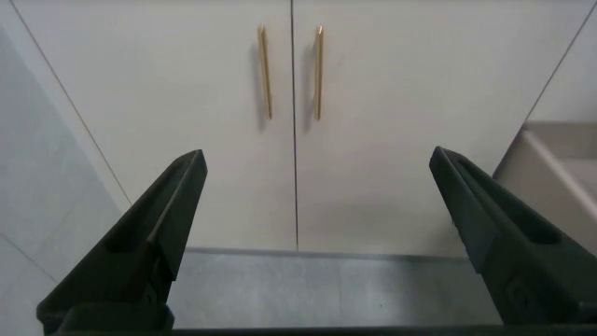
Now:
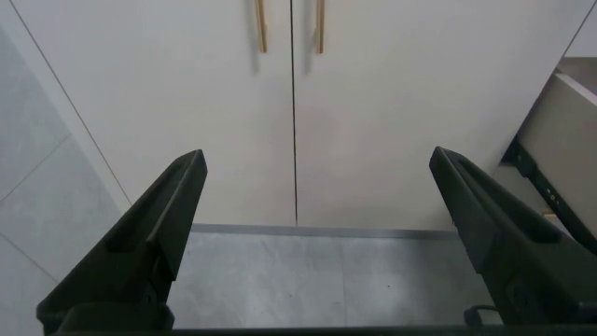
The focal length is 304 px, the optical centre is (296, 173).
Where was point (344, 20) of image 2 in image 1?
[339, 91]
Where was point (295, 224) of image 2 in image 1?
[296, 248]
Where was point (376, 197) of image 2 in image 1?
[369, 227]
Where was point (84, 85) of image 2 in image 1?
[110, 137]
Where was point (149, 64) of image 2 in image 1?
[169, 122]
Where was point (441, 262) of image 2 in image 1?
[430, 283]
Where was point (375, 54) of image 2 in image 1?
[366, 116]
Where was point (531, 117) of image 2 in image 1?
[505, 164]
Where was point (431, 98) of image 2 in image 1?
[416, 150]
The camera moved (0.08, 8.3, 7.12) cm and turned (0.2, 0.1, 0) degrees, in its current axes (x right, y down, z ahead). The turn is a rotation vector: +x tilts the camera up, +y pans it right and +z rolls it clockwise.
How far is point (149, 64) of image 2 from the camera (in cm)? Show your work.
Match in image 1: (169, 122)
Lens distortion: small
With the camera's turn undone = (169, 122) rotated by (-0.2, -0.1, 0) degrees = (168, 123)
Parallax in y = 123 - 64 = 59 px
Pixels from centre = 123 - 173 = -50 px
Depth = (focal length * move down - pixels from centre * move ahead) / parallax = (304 * 8.3 - (-50) * 7.12) / 59 = (2523.2 - (-356)) / 59 = 2879.2 / 59 = 48.8 cm
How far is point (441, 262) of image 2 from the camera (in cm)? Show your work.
Match in image 1: (430, 283)
Lens distortion: small
With the camera's turn undone = (430, 283) rotated by (-0.2, -0.1, 0) degrees = (430, 284)
Parallax in y = 284 - 262 = 22 px
Pixels from centre = 284 - 173 = 111 px
Depth = (focal length * move down - pixels from centre * move ahead) / parallax = (304 * 8.3 - 111 * 7.12) / 22 = (2523.2 - 790.32) / 22 = 1732.88 / 22 = 78.8 cm
